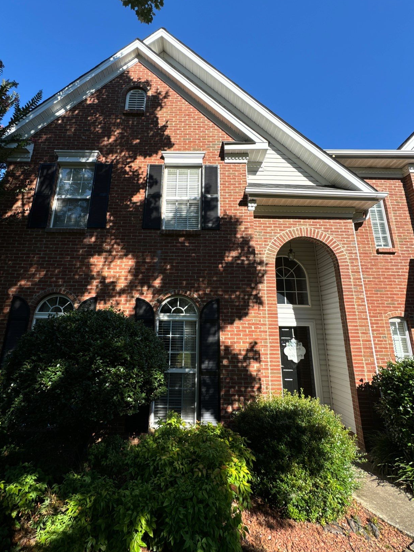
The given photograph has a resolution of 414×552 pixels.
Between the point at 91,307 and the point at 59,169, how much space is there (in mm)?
4070

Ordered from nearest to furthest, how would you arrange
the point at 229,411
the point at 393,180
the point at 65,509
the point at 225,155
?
the point at 65,509, the point at 229,411, the point at 225,155, the point at 393,180

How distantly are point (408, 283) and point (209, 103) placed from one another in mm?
7904

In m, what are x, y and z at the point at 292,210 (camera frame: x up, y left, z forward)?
(1.81, -2.33, 7.67)

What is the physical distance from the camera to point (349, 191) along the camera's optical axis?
743 centimetres

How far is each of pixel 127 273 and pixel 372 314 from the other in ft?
23.1

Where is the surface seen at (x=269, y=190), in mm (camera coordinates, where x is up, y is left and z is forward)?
(2212, -1608, 7158)

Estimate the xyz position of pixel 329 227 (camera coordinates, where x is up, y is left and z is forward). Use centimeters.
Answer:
(133, -332, 767)

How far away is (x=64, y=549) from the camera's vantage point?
309 cm

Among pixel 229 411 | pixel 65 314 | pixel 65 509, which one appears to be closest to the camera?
pixel 65 509

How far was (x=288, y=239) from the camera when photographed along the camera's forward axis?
24.7 feet

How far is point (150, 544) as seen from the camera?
341cm

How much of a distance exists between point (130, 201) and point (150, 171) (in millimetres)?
1015

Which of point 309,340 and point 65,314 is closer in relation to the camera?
point 65,314

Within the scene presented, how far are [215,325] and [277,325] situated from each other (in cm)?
155

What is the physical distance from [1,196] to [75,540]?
22.3ft

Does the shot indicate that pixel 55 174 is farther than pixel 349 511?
Yes

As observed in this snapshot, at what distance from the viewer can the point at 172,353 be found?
6735 millimetres

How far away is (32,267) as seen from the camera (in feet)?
22.4

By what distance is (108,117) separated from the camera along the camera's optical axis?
7.65m

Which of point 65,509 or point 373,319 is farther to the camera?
point 373,319

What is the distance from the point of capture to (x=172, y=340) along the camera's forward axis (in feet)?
22.2

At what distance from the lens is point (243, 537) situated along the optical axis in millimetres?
3760
